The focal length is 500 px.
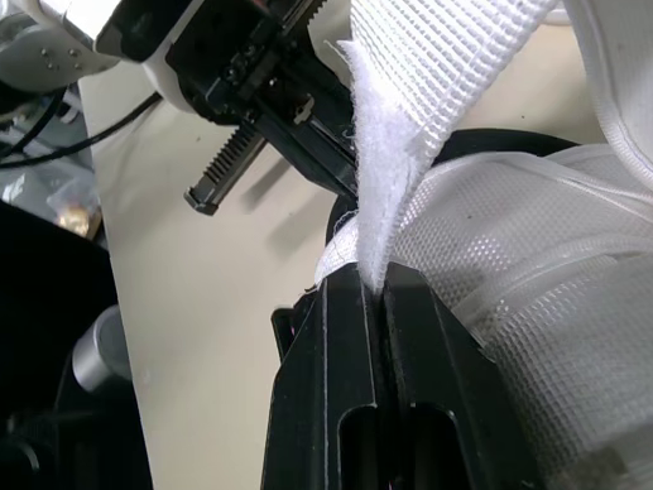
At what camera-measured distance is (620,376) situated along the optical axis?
0.067 meters

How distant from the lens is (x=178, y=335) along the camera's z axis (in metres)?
0.227

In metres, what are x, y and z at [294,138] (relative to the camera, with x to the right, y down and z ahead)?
(-0.011, -0.036, 0.167)

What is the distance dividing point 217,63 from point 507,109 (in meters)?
0.103

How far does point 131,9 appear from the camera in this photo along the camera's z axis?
0.442 feet

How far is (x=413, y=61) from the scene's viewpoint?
0.067 meters

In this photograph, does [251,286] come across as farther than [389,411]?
Yes

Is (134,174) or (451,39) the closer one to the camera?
(451,39)

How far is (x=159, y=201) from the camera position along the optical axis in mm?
276

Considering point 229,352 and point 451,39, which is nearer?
point 451,39

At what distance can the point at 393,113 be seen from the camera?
0.230 ft

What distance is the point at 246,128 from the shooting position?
0.187 meters

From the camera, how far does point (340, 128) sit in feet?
0.533

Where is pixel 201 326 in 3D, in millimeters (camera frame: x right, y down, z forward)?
(-56, 37, 221)

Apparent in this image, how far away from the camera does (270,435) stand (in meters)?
0.061

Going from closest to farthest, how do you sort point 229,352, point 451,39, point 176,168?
point 451,39 → point 229,352 → point 176,168

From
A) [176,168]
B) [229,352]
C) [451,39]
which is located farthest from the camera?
[176,168]

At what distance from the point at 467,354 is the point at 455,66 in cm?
4.0

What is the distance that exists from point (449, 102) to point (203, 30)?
122mm

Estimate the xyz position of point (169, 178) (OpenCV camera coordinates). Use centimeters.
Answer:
(-8.8, -3.7, 27.9)

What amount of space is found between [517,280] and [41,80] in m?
0.247

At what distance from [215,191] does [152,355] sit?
87 millimetres

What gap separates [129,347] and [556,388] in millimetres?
217
